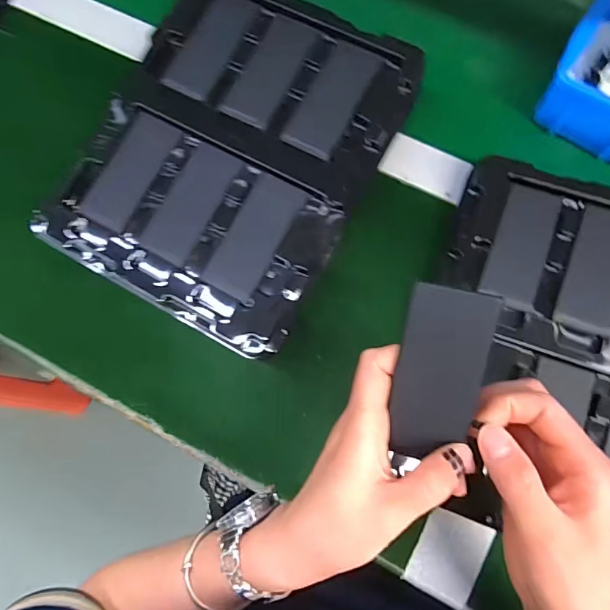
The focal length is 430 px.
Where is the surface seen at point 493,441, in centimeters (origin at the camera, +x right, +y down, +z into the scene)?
(9.8, 7.1, 22.7)

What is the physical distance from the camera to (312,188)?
34.1 cm

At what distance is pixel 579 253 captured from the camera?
0.346 metres

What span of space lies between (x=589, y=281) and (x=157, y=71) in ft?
1.284

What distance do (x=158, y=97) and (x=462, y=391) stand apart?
1.072ft

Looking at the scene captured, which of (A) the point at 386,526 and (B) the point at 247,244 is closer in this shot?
(A) the point at 386,526

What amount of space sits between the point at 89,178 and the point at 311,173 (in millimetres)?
181

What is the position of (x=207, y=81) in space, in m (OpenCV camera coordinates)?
(-0.081, -0.186, 0.361)

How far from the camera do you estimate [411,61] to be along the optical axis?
0.345 metres

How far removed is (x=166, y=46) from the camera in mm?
373

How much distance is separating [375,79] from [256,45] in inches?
4.07

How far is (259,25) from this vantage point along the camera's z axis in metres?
0.363

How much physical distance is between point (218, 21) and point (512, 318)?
0.344 metres

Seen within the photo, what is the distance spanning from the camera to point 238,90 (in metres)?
0.360

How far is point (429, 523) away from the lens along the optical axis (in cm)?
34.6

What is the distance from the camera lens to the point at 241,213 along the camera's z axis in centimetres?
34.2

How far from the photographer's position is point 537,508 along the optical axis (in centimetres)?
21.2

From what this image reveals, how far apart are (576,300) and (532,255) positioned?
47mm

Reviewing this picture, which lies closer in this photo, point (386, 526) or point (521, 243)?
point (386, 526)

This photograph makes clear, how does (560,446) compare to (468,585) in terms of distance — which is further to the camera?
(468,585)

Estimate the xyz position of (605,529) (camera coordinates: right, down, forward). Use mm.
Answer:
(146, 109, 213)
